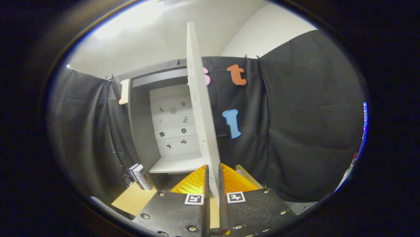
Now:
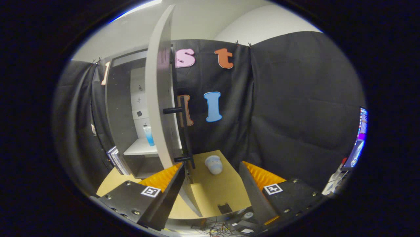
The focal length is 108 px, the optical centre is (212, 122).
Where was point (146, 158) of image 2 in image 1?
[170, 176]
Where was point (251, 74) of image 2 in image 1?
[263, 89]
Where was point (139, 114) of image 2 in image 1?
[161, 134]
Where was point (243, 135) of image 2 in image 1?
[262, 148]
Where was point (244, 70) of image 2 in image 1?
[257, 84]
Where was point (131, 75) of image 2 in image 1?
[150, 96]
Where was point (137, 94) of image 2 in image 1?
[158, 115]
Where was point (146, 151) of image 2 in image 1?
[170, 169]
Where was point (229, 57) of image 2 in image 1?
[241, 73]
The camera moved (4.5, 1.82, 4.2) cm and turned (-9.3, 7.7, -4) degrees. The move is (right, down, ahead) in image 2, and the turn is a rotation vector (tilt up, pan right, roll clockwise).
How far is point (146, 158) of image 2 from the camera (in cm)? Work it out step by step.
In image 1: (170, 176)
Lens distortion: too large to triangulate
Depth by eye: about 66.7 cm
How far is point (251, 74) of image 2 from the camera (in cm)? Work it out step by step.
In image 1: (263, 89)
Lens distortion: too large to triangulate
Depth by eye: about 88.7 cm
